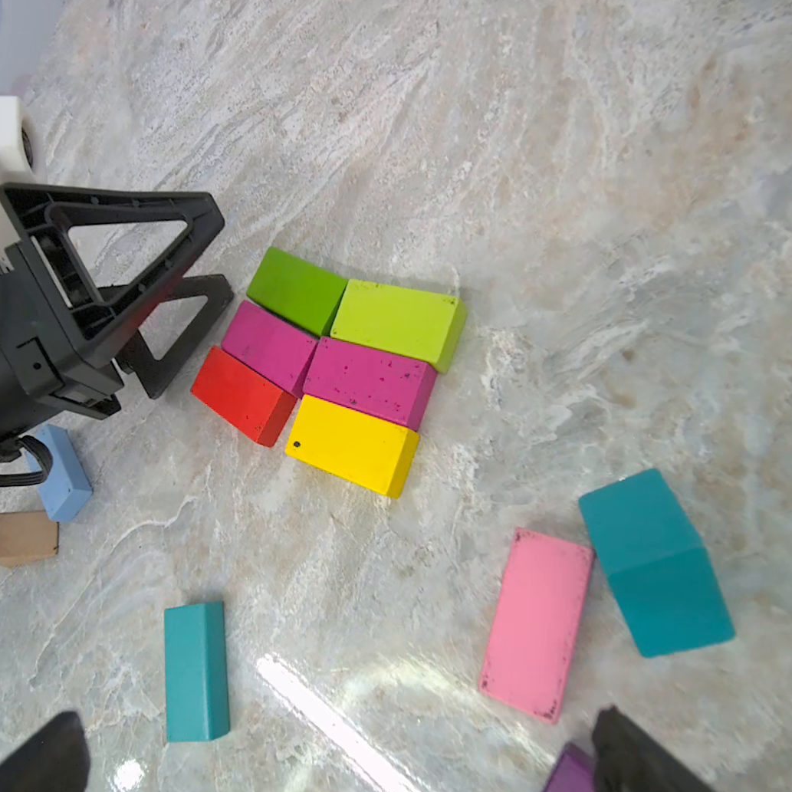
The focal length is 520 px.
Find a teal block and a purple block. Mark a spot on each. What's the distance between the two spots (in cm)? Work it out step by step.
Teal block: at (198, 714), depth: about 25.1 cm
Purple block: at (264, 340), depth: about 27.9 cm
Offset in the image plane: about 17.7 cm
Depth offset = 27.9 - 25.1 = 2.8 cm
Straight-line distance = sqrt(offset in the image plane^2 + depth offset^2) = sqrt(17.7^2 + 2.8^2) = 17.9 cm
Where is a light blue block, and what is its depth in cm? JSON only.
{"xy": [648, 542], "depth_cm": 17.1}
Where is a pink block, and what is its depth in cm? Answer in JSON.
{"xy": [545, 580], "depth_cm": 19.1}
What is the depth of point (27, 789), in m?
0.077
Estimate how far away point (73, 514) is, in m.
0.342
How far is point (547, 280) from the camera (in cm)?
22.8
